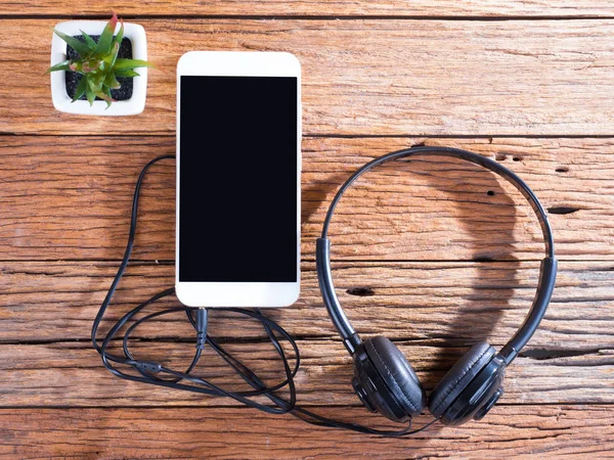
Check the length of the white smartphone seen at (238, 178).
A) 222 mm B) 323 mm C) 471 mm D) 152 mm
=> D
Could you tell me the width of the white smartphone seen at (238, 178)?
A) 74 mm B) 115 mm
=> A
Longest visible extent of the headphone ear cushion seen at (396, 374)?
A) 23 mm B) 33 mm C) 50 mm D) 15 mm
=> C
how far between the white ceramic pot seen at (98, 104) and the black cable seen at (202, 338)
A) 153 mm B) 223 mm C) 470 mm D) 324 mm
=> A
How broad is the headphones seen at (474, 367)?
A) 230 mm B) 155 mm
=> B
What's the minimum gripper opening that fits around the headphone headband?
A) 411 mm B) 138 mm C) 238 mm D) 709 mm
=> B
